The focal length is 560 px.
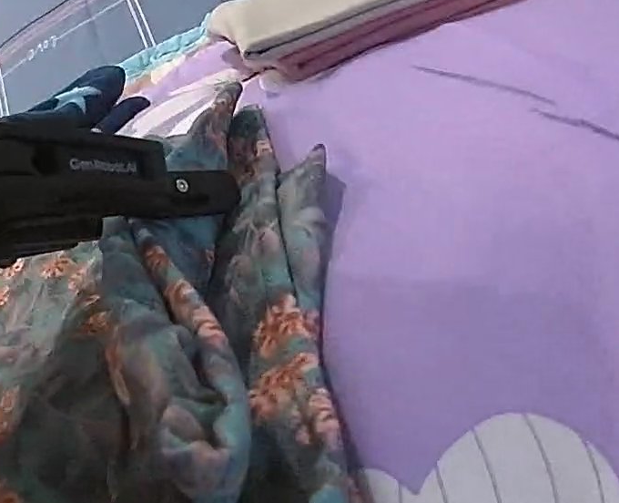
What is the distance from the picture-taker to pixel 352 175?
22.5cm

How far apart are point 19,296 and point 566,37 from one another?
0.298 metres

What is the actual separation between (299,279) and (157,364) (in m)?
0.065

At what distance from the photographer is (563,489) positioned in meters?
0.107

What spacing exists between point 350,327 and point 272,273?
0.032 metres

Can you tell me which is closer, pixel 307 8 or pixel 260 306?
pixel 260 306

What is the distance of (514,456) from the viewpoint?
0.118 metres

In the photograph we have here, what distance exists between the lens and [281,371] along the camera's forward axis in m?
0.147

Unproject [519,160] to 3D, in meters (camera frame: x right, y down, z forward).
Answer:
(0.074, -0.032, 0.184)

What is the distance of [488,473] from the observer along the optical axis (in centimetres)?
11.8

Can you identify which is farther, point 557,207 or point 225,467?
point 557,207

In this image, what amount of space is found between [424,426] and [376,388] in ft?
0.062

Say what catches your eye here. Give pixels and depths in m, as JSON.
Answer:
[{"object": "floral garment", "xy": [180, 306], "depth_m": 0.153}]

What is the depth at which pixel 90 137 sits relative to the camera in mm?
140

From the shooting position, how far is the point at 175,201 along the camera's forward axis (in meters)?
0.173

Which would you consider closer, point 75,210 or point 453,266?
point 75,210

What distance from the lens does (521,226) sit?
162 millimetres

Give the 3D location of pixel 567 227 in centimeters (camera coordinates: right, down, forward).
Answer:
(7.7, -0.8, 15.3)
